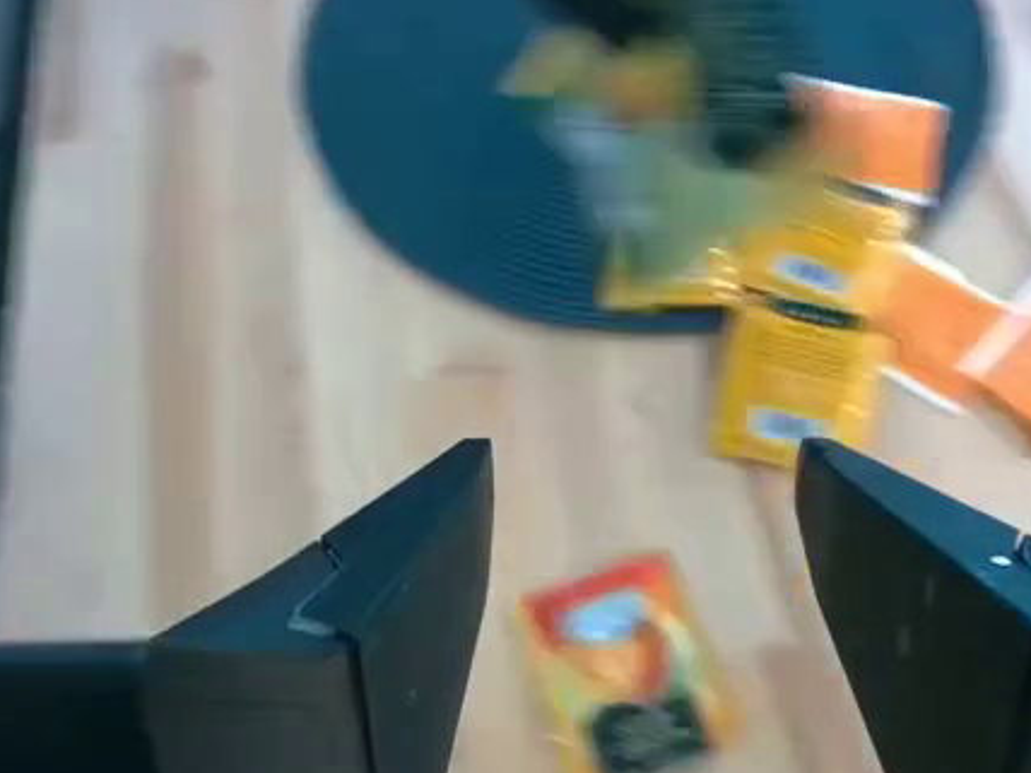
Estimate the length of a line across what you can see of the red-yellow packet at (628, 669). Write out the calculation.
Physical size ≈ 6.5 cm
Edges: (544, 702), (704, 641)
Size in the image = √((704 - 544)² + (702 - 641)²) = 171 px
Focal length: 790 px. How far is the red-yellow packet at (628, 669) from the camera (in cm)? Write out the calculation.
Depth = focal length × physical size / size in the image = 790 × 6.5 / 171 = 30.0 cm
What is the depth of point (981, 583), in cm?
6.7
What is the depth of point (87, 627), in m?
0.31
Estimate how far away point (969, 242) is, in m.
0.37
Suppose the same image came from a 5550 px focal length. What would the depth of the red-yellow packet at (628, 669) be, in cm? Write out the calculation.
Depth = focal length × physical size / size in the image = 5550 × 6.5 / 171 = 211.0 cm
